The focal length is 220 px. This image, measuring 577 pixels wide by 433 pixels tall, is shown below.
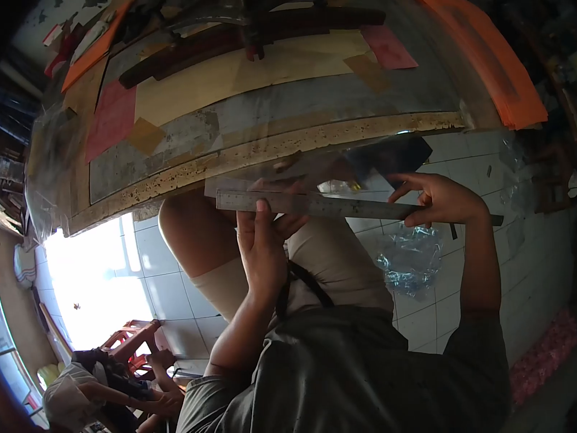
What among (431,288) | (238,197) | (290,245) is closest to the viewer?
(238,197)

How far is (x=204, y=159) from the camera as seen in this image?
0.298m

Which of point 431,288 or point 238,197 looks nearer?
point 238,197

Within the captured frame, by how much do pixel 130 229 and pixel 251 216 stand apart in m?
1.329

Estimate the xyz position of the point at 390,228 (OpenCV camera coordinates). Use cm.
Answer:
(57.3, 7.0, 116.0)

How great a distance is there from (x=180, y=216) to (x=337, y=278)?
361mm

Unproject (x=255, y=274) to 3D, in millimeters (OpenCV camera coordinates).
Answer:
(-43, 75, 280)

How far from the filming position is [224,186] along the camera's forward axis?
29.2 centimetres

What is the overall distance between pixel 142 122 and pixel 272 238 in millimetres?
302

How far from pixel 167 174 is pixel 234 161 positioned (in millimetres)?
110

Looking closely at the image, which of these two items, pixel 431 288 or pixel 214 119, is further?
pixel 431 288

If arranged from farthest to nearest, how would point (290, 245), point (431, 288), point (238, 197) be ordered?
point (431, 288), point (290, 245), point (238, 197)

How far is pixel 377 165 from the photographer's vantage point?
1.136m

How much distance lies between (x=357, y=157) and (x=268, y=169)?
0.973 m

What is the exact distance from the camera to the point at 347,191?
1.168m

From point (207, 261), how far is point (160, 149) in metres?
0.244

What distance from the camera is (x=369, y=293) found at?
44.5cm

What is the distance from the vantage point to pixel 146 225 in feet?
3.925

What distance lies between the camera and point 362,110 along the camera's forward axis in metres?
0.294

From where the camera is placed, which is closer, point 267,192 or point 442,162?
point 267,192

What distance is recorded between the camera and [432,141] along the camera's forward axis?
1.163m

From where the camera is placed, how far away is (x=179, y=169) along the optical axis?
0.299m

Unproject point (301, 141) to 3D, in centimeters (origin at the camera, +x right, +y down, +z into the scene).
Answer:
(1.7, -10.4, 29.9)
